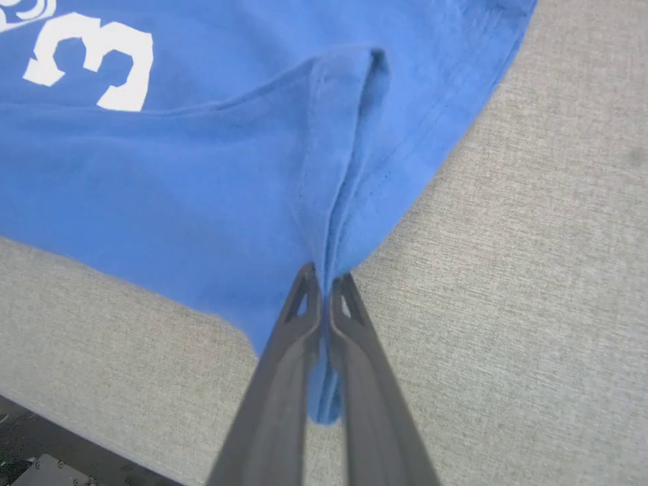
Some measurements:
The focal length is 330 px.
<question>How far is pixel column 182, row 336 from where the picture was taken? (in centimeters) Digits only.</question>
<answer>16.7</answer>
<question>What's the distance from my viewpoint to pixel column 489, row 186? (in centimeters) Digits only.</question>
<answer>15.6</answer>
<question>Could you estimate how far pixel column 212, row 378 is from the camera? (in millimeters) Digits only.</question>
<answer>162</answer>
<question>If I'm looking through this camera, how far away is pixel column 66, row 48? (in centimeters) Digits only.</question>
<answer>18.1</answer>
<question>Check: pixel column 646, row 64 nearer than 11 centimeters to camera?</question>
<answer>Nope.</answer>
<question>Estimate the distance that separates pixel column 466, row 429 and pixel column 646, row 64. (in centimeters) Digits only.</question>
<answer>19.9</answer>
